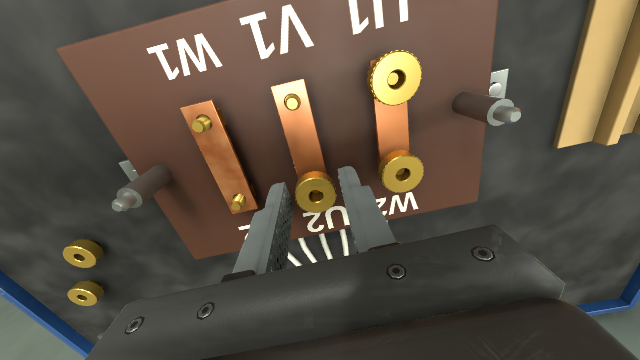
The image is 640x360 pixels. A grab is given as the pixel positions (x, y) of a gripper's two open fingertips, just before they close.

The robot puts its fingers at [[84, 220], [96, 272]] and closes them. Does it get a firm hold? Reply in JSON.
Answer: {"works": true}

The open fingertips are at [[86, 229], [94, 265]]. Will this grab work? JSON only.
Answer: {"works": true}

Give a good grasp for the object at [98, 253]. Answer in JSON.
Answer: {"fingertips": [[63, 232], [114, 262]]}

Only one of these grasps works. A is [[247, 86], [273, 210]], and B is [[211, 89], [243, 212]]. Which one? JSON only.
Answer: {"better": "B", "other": "slips"}

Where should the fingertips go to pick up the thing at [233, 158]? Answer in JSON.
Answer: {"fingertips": [[197, 166], [257, 151]]}

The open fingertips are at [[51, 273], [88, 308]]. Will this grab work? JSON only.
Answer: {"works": false, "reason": "misses"}

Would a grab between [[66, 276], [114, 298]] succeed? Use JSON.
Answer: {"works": true}

